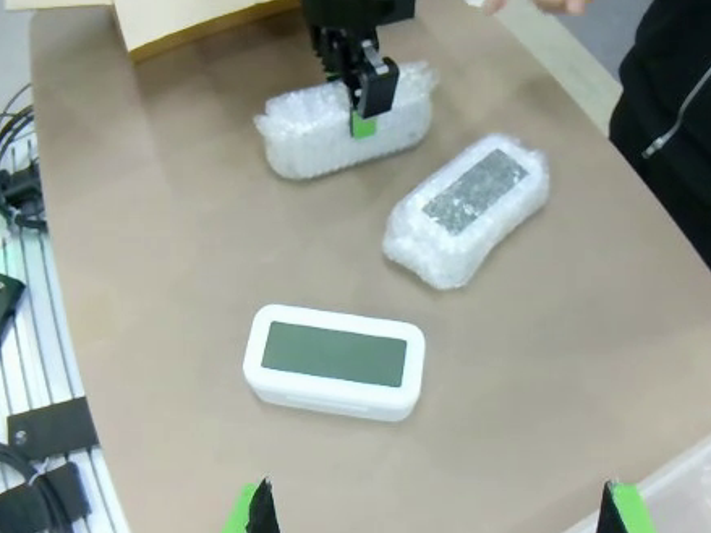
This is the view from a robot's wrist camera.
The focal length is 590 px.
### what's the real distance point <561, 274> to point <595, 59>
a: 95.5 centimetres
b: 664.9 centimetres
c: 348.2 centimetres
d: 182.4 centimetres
d

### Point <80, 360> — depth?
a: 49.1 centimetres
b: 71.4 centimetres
a

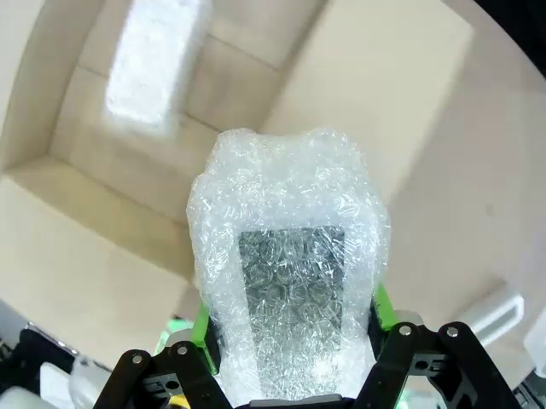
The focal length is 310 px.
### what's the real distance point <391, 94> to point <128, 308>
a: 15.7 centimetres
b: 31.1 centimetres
b

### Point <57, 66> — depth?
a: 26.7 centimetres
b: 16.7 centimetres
a

